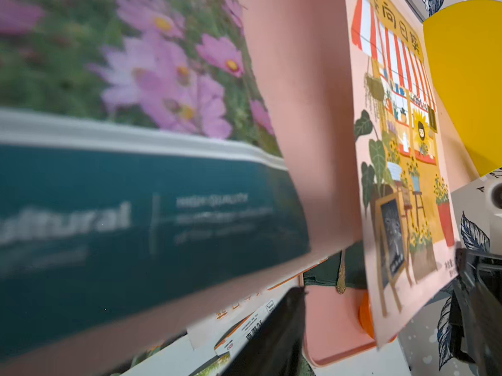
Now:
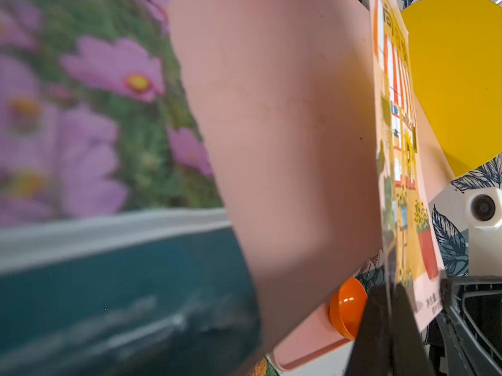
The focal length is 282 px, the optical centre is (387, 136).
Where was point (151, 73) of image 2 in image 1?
[237, 60]
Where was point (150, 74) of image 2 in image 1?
[237, 61]
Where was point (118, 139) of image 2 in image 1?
[225, 97]
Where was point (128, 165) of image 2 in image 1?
[230, 113]
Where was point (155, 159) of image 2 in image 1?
[243, 114]
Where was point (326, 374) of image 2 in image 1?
[357, 375]
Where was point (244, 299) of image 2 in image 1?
[297, 217]
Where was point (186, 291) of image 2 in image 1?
[264, 197]
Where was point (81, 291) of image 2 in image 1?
[213, 177]
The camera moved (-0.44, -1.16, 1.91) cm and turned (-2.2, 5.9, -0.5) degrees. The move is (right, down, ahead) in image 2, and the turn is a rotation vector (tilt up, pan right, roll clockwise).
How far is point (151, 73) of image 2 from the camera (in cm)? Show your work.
Match in image 1: (237, 60)
Lens distortion: small
With the camera's turn undone = (237, 60) rotated by (2.2, -5.9, 0.5) degrees = (196, 41)
Parallax in x = 196 − 151 = 45 px
Pixels from centre = 196 − 387 = -191 px
Depth = (focal length × move right − pixels from centre × move ahead) ÷ parallax = (282 × (-0.44) − (-191) × 1.91) ÷ 45 = (-124.08 − (-364.81)) ÷ 45 = 240.73 ÷ 45 = 5.3 cm
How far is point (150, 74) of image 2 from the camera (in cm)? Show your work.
Match in image 1: (237, 61)
Lens distortion: small
With the camera's turn undone = (237, 61) rotated by (2.2, -5.9, 0.5) degrees = (196, 42)
Parallax in x = 196 − 150 = 46 px
Pixels from centre = 196 − 387 = -191 px
Depth = (focal length × move right − pixels from centre × move ahead) ÷ parallax = (282 × (-0.44) − (-191) × 1.91) ÷ 46 = (-124.08 − (-364.81)) ÷ 46 = 240.73 ÷ 46 = 5.2 cm
